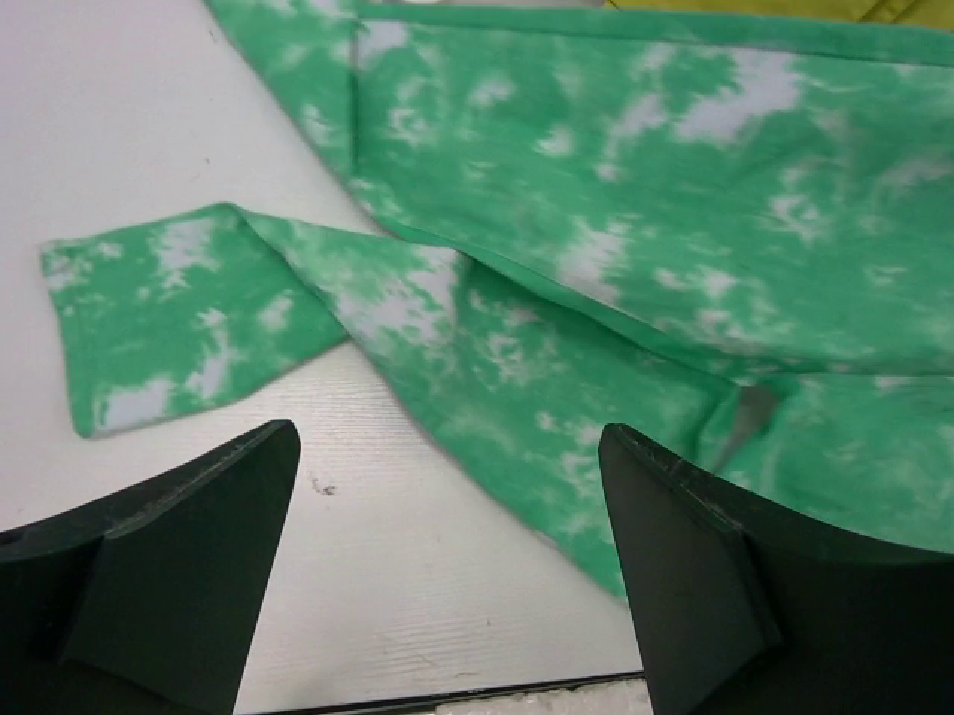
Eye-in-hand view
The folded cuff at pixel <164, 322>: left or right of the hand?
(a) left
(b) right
(a) left
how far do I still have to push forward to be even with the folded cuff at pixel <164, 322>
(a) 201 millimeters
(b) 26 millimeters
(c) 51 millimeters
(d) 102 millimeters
(a) 201 millimeters
